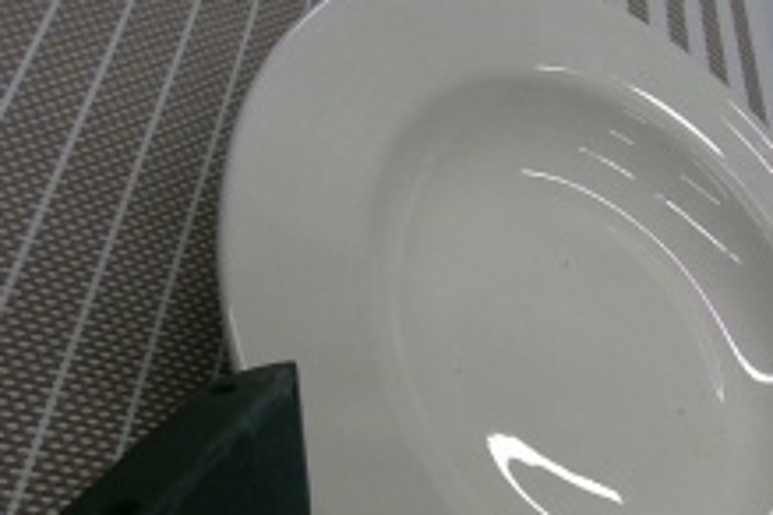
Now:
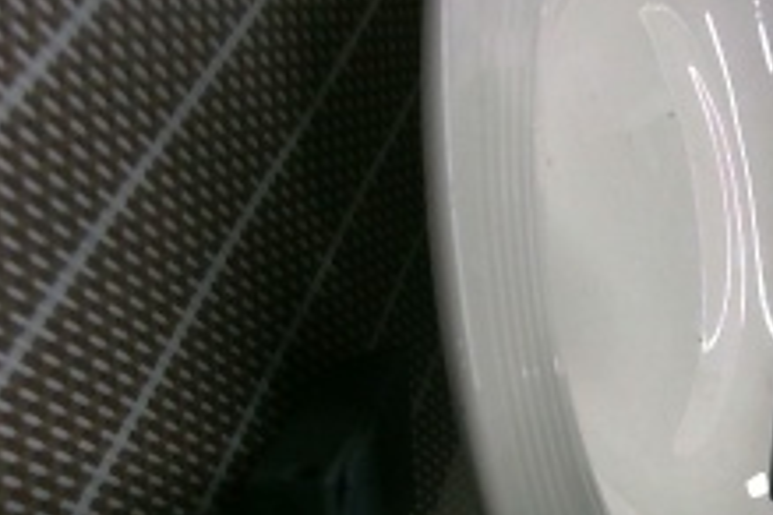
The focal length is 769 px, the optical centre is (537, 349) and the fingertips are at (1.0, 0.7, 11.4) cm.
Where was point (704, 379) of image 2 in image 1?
[706, 439]
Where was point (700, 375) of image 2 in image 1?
[701, 438]
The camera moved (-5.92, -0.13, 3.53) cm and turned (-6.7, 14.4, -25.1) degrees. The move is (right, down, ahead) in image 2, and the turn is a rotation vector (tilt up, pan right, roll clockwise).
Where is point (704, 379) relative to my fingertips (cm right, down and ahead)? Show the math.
Match in image 1: (706, 439)
Lens distortion: small
Corrected for the turn = (706, 439) rotated by (6.7, -14.4, 25.1) degrees = (482, 370)
Shift in x = 482 - 704 = -222 px
Pixels from centre = 482 - 537 = -55 px
Depth = (focal length × move right - pixels from centre × move ahead) / shift = (769 × (-5.92) - (-55) × 3.53) / (-222) = (-4552.48 - (-194.15)) / (-222) = -4358.33 / (-222) = 19.6 cm
Right of the camera = (x - centre x) × depth / focal length = (704 - 537) × 19.6 / 769 = 4.3 cm
Down from the camera = (y - centre y) × depth / focal length = (379 - 349) × 19.6 / 769 = 0.8 cm
From the fingertips = (right, down, depth) - fingertips = (4.3, 0.8, 19.6) - (1.0, 0.7, 11.4) = (3.3, 0.1, 8.2) cm
Between the fingers? no
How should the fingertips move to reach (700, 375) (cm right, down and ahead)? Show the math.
Match in image 1: (701, 438)
Lens distortion: small
Corrected for the turn = (701, 438) rotated by (6.7, -14.4, 25.1) degrees = (478, 368)
Shift in x = 478 - 700 = -222 px
Pixels from centre = 478 - 537 = -59 px
Depth = (focal length × move right - pixels from centre × move ahead) / shift = (769 × (-5.92) - (-59) × 3.53) / (-222) = (-4552.48 - (-208.27)) / (-222) = -4344.21 / (-222) = 19.6 cm
Right of the camera = (x - centre x) × depth / focal length = (700 - 537) × 19.6 / 769 = 4.2 cm
Down from the camera = (y - centre y) × depth / focal length = (375 - 349) × 19.6 / 769 = 0.7 cm
From the fingertips = (right, down, depth) - fingertips = (4.2, 0.7, 19.6) - (1.0, 0.7, 11.4) = (3.2, 0.0, 8.2) cm
Between the fingers? no
